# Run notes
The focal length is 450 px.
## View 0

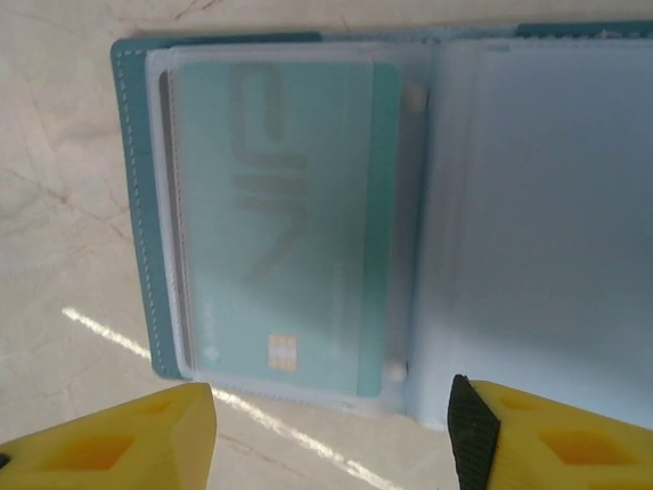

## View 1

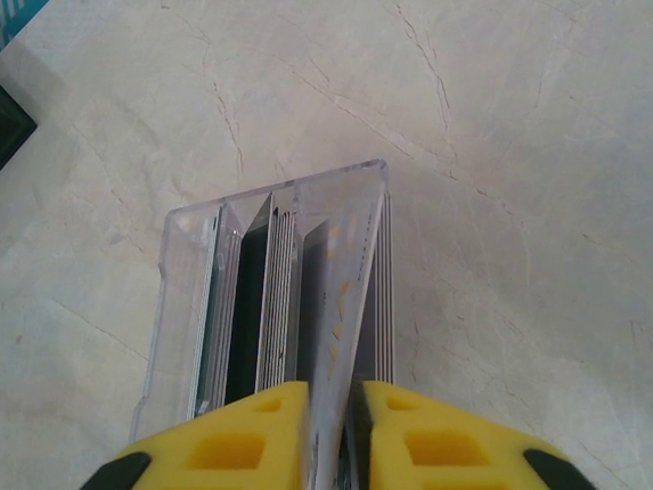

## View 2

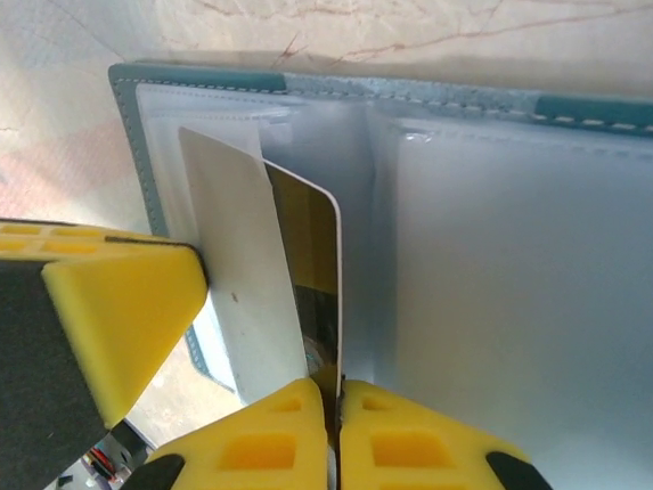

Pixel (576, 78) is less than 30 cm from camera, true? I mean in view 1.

Yep

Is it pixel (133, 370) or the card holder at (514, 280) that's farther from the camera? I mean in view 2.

Pixel (133, 370)

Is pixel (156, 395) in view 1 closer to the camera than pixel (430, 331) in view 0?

Nope

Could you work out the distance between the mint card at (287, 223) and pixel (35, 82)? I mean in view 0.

9.1 cm

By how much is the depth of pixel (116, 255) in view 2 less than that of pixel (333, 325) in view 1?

4.2 cm

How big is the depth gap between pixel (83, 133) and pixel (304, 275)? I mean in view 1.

15.5 cm

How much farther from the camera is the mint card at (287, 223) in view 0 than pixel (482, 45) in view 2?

5.5 cm

